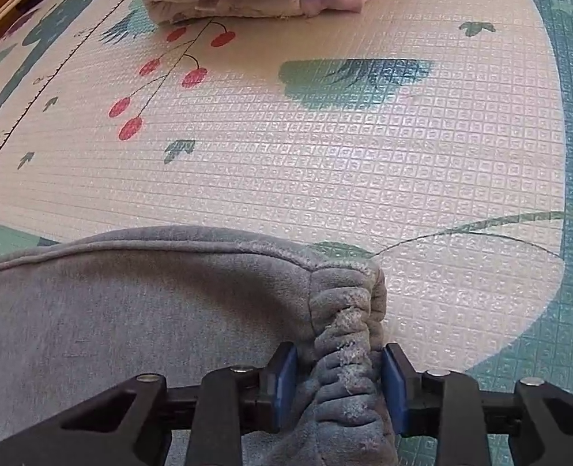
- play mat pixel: [459, 151]
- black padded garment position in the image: not found
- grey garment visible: YES
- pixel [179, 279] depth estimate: 17.0 centimeters
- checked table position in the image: not in this picture
